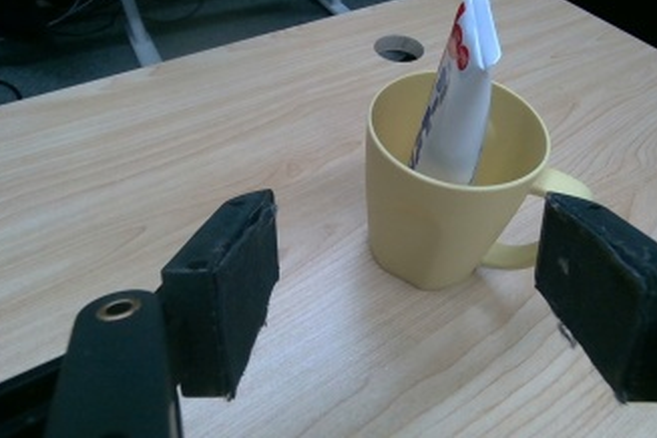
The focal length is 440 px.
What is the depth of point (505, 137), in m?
0.240
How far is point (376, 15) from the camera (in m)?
0.474
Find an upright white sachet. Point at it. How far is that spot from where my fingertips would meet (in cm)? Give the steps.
Where the fingertips would meet: at (403, 226), depth ≈ 11.4 cm
Upright white sachet: at (459, 85), depth ≈ 15.7 cm
Forward = object depth − fingertip depth = 15.7 − 11.4 = 4.3 cm
Right of the fingertips ≈ 2.4 cm
Down from the fingertips ≈ -4.8 cm
Straight-line distance = √(forward² + right² + down²) = √(4.3² + 2.4² + (-4.8)²) = 6.9 cm
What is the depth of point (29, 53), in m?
1.457
